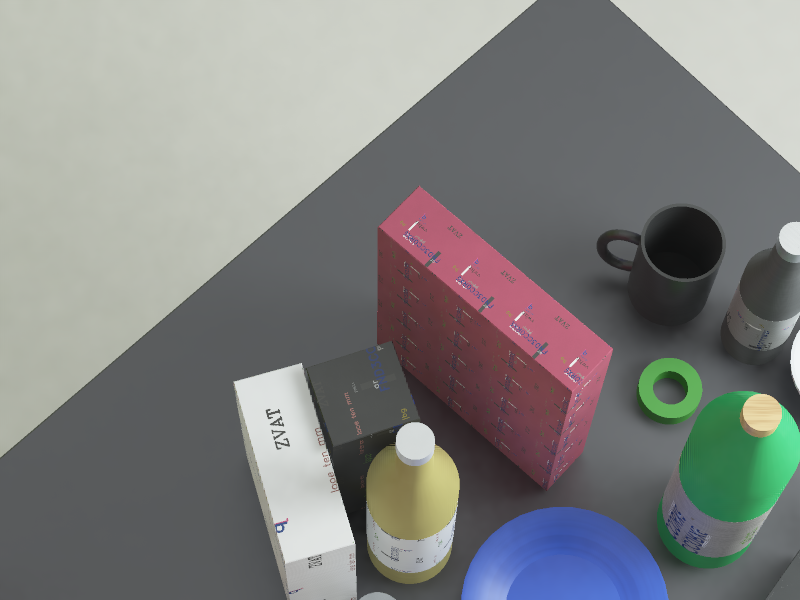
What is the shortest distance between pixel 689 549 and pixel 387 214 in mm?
428

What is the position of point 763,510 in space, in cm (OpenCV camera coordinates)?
(29.7, 17.2, 182.0)

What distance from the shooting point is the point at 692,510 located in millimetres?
1852

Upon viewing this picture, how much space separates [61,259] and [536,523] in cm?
117.5

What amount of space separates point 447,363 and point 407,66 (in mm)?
1207

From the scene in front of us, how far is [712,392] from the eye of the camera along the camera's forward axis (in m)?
2.038

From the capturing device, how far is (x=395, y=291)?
1.887m

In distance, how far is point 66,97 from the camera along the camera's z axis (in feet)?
10.024

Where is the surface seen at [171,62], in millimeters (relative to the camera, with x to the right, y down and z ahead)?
(-315, -328, 3076)

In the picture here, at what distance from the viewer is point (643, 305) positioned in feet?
6.698

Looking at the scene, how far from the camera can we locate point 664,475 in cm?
200.9

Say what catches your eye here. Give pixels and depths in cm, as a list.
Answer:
- box (360, 413): 180.4 cm

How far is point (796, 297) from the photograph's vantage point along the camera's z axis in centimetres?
190.9

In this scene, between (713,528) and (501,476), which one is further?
(501,476)

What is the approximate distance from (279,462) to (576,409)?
246 mm

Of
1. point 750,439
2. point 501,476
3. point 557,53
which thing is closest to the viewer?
point 750,439

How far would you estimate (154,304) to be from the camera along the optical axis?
9.672ft
